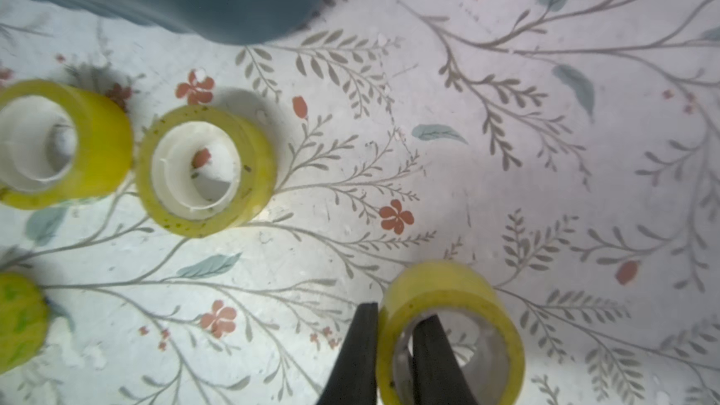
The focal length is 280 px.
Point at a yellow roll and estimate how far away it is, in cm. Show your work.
Position in the image: (89, 175)
Edge pixels: (66, 86), (66, 199)
Apparent size = 199 - 86 = 113 px
Physical size ≈ 4.2 cm
Depth = focal length · physical size / apparent size = 280 · 4.2 / 113 = 10.4 cm
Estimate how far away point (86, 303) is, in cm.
12.4
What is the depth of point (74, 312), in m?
0.124
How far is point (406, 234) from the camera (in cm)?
12.3
